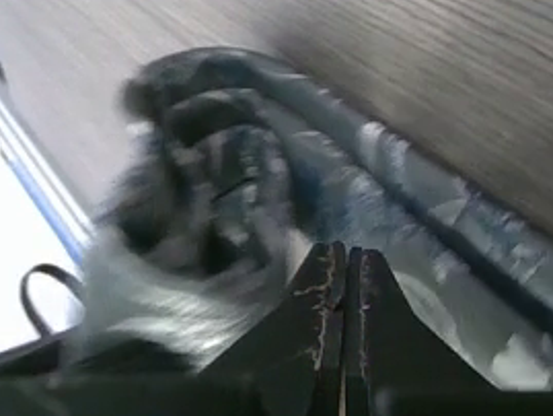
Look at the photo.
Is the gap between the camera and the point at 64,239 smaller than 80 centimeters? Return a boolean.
True

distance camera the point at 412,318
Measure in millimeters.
105 millimeters.

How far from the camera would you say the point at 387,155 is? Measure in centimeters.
15.2 centimeters.

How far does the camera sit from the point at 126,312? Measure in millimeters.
150 millimeters.

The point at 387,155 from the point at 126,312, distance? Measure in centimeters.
5.6 centimeters.

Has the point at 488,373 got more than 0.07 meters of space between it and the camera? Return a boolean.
True

